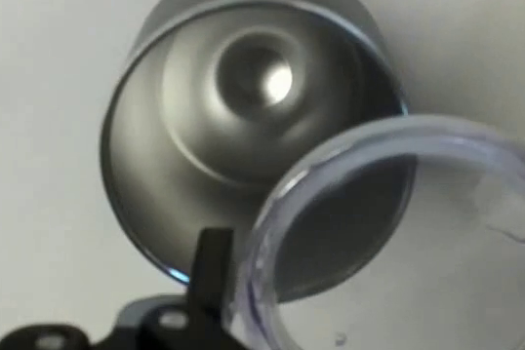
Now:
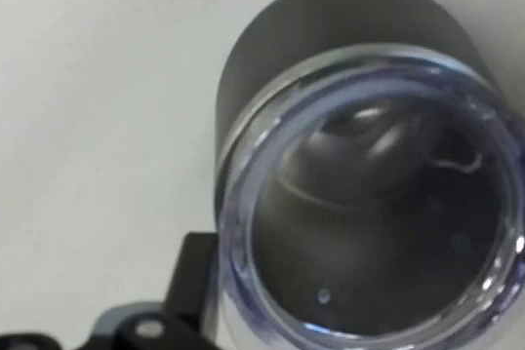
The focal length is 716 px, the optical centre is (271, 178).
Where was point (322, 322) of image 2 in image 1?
hidden
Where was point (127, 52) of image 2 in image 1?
[52, 30]
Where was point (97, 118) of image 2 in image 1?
[17, 95]
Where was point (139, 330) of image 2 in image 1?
on the gripper
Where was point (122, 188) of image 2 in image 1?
[38, 169]
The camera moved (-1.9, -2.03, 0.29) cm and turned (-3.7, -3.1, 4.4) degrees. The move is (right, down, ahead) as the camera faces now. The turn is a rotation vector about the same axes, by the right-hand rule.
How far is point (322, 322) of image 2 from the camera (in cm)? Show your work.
Match in image 1: hidden, so can't triangulate
Depth: about 18.8 cm
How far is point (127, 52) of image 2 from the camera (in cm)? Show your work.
Match in image 1: (52, 30)
Lens distortion: small
With the camera's turn undone = (52, 30) rotated by (3.7, 3.1, -4.4) degrees = (78, 0)
Shift in y = 0 - 52 = -52 px
Pixels from centre = 0 - 178 = -178 px
Depth = (focal length * move down - pixels from centre * move ahead) / shift = (716 * (-2.03) - (-178) * 0.29) / (-52) = (-1453.48 - (-51.62)) / (-52) = -1401.86 / (-52) = 27.0 cm
